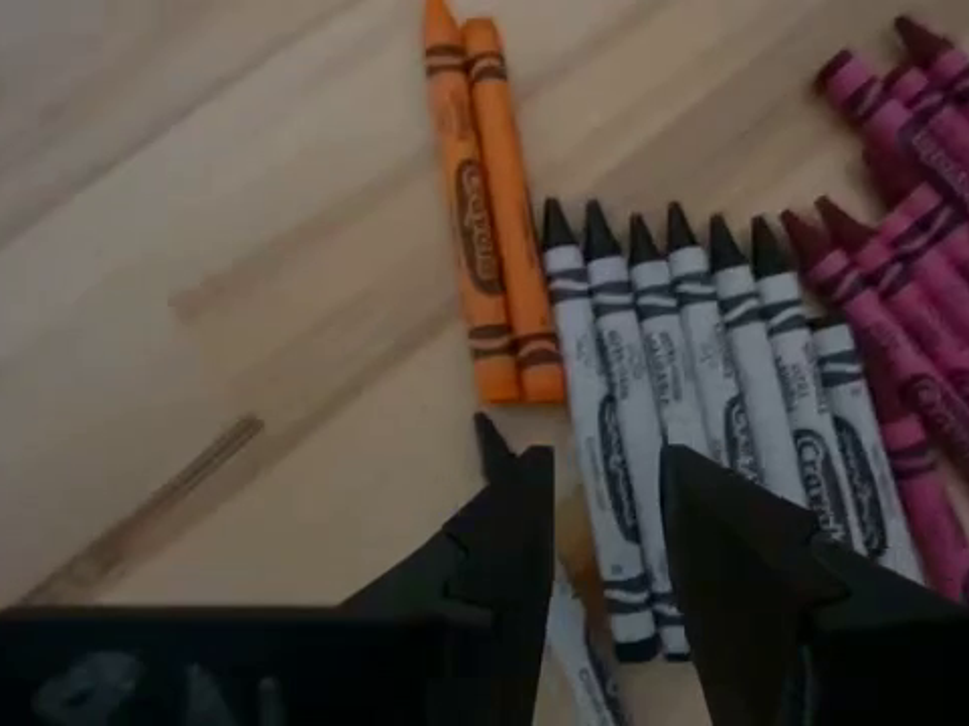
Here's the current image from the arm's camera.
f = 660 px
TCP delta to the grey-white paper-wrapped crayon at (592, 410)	0 centimetres to the left, 0 centimetres up, 2 centimetres forward
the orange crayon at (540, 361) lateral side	left
